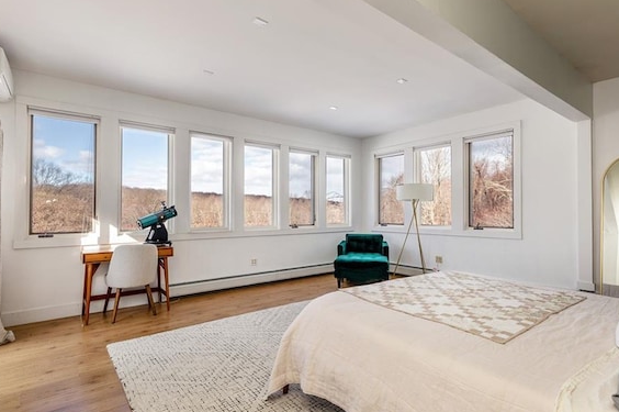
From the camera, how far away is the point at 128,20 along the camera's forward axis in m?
2.37

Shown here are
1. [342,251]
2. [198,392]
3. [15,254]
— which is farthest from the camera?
[342,251]

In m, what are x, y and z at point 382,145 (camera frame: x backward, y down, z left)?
(-6.04, -1.12, -1.34)

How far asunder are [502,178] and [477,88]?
146 cm

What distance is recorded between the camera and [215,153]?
472cm

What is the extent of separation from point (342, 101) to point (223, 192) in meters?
2.15

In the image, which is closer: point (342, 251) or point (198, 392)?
point (198, 392)

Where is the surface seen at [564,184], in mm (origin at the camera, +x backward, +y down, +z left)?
(-3954, -262, -3034)

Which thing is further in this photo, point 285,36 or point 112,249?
point 112,249

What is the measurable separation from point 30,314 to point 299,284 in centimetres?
326

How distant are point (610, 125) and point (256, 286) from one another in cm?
474

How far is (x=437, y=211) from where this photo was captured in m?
5.32

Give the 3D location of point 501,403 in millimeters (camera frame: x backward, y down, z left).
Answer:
(-1081, 645, -624)

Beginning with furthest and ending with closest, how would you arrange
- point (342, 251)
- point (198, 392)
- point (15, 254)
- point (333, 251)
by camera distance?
point (333, 251) → point (342, 251) → point (15, 254) → point (198, 392)

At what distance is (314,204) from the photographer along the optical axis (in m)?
5.87

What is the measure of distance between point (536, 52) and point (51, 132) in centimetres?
478

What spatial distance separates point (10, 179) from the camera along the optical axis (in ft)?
10.5

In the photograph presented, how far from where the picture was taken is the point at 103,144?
3736 mm

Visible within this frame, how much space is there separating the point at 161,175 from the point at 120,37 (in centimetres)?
195

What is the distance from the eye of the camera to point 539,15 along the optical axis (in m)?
2.42

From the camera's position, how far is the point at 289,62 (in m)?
3.09

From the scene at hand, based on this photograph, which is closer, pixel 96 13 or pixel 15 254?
pixel 96 13

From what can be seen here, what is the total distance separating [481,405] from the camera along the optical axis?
1.12 meters
